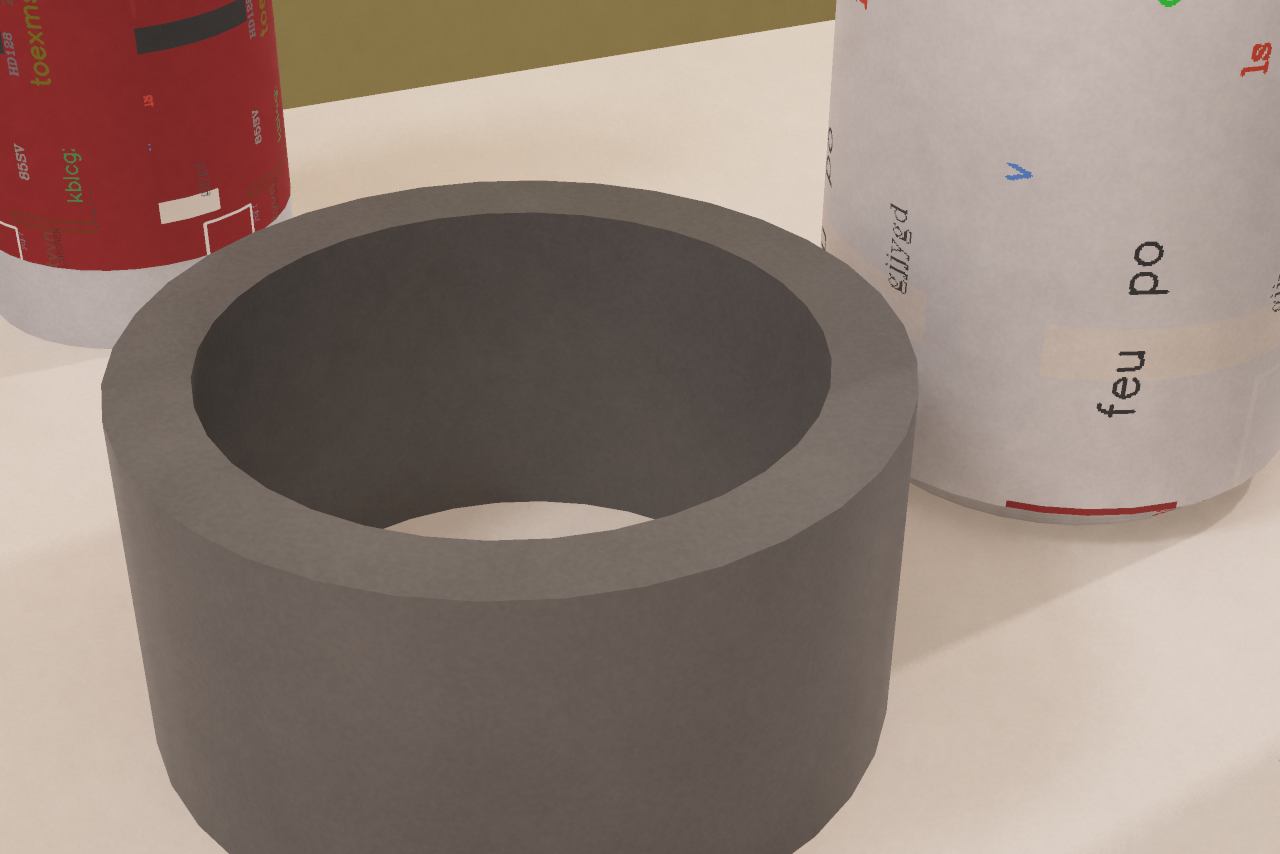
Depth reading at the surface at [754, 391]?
Approx. 259 millimeters.
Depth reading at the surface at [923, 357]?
Approx. 272 millimeters.
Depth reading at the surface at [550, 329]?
Approx. 271 millimeters.
